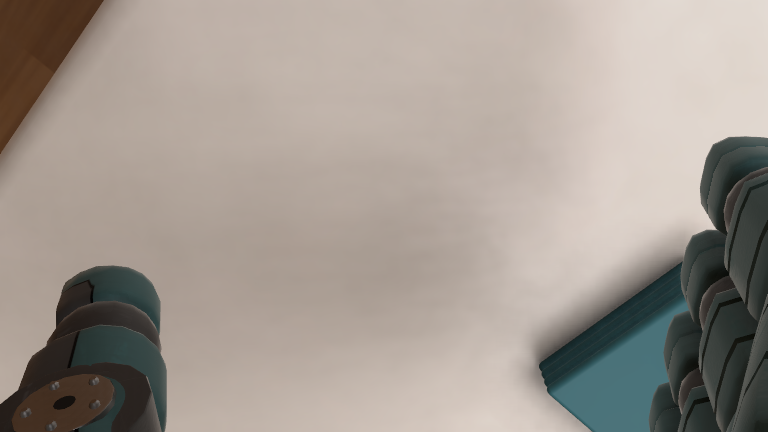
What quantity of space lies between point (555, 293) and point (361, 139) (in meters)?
0.128

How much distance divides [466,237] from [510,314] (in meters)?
0.052

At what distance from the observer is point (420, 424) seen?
0.318 meters

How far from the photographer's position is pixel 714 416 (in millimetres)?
128

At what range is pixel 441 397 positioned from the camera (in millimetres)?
309

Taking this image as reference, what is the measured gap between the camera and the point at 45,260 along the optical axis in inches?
11.02

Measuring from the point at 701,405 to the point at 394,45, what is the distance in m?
0.171

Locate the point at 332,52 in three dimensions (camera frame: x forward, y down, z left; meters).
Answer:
(0.232, -0.071, 0.022)

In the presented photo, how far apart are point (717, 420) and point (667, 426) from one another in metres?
0.056

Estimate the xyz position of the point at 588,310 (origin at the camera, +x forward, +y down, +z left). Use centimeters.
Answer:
(28.1, 5.0, -10.7)

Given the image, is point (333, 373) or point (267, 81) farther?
point (333, 373)

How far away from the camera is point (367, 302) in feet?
0.932

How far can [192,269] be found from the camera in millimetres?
279

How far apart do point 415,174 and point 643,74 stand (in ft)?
0.353

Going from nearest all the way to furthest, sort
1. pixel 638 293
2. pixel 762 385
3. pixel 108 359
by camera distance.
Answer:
pixel 762 385
pixel 108 359
pixel 638 293

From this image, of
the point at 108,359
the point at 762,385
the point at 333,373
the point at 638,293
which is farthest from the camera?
the point at 333,373

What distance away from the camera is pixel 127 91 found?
0.793 ft

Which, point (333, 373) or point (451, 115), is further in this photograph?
point (333, 373)

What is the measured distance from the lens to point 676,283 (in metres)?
0.260

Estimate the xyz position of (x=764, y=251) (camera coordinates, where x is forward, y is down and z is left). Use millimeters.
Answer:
(100, 7, -71)

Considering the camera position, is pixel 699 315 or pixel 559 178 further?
pixel 559 178

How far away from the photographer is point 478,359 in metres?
0.297

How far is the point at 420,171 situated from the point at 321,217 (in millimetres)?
54
